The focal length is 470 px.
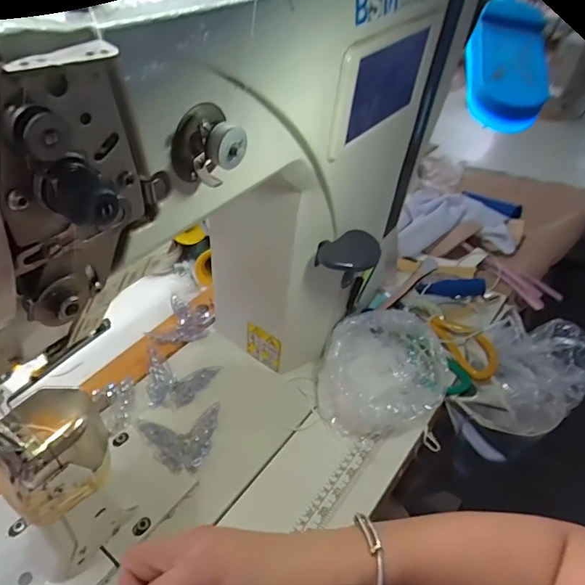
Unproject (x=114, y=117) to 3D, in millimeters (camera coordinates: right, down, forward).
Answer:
(-76, -74, 200)

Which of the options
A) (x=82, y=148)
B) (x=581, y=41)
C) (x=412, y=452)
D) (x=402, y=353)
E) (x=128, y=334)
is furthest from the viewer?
(x=581, y=41)

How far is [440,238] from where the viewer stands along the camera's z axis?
75.7 centimetres

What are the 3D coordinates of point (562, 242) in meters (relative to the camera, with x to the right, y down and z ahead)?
(0.431, -0.079, 0.758)

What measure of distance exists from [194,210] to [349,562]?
22.6 cm

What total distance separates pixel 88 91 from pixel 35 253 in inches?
2.73

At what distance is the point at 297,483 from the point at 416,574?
23.5 centimetres

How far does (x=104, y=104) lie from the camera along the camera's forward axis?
0.635 feet

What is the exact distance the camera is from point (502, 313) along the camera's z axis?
658 millimetres

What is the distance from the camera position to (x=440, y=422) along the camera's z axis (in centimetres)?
57.2

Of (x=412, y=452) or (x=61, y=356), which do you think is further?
(x=412, y=452)

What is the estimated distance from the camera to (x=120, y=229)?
0.760 ft

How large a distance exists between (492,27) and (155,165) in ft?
0.519

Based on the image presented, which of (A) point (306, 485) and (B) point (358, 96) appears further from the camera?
(A) point (306, 485)

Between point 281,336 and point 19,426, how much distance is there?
27.8cm

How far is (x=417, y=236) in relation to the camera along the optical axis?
2.467 ft

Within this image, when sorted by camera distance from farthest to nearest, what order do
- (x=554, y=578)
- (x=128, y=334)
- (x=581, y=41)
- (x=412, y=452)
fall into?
1. (x=581, y=41)
2. (x=128, y=334)
3. (x=412, y=452)
4. (x=554, y=578)

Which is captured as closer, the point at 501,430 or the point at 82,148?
the point at 82,148

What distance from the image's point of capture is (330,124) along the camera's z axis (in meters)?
0.335

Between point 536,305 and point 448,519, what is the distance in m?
0.460

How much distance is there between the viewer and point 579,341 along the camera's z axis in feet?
1.764

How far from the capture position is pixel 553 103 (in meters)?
1.416

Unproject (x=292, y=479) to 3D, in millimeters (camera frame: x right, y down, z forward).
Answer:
(-1, 208, 512)
